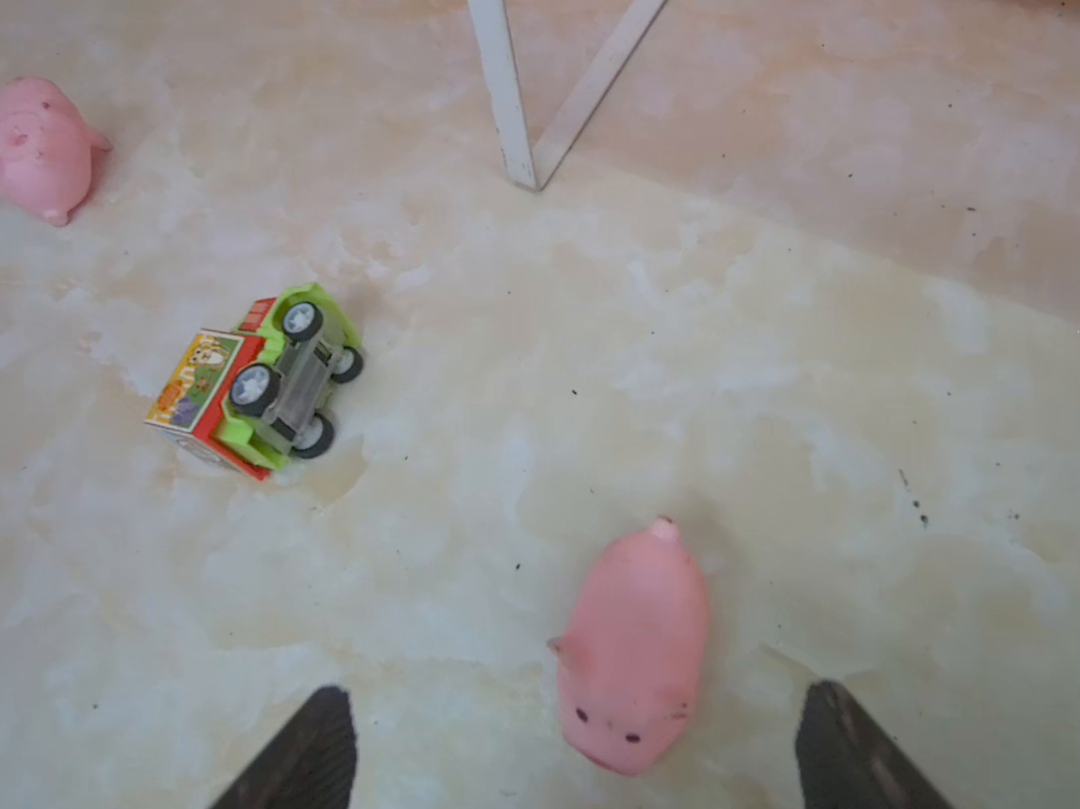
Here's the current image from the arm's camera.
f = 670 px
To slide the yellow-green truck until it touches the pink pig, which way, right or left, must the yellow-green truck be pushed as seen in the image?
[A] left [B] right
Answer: [B] right
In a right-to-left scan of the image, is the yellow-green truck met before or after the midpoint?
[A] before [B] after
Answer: [B] after
